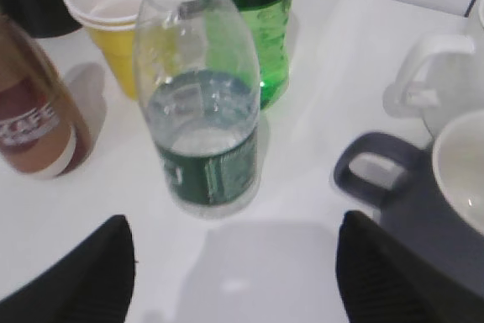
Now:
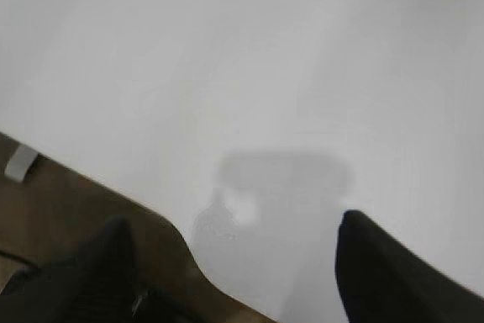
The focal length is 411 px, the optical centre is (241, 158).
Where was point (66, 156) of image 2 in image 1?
out of view
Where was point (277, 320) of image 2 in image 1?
out of view
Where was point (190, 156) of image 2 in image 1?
out of view
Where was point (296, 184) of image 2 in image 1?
out of view
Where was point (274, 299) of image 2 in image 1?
out of view
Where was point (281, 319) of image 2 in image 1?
out of view
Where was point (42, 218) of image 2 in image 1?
out of view
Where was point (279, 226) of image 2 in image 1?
out of view
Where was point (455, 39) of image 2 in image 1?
out of view
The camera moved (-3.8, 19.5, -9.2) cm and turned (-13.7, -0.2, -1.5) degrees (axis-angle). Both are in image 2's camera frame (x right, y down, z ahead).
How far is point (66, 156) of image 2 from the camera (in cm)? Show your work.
Same point in image 1: out of view, so can't triangulate
Depth ≈ 28.9 cm
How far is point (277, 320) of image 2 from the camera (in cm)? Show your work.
Same point in image 1: out of view, so can't triangulate
Depth ≈ 24.9 cm
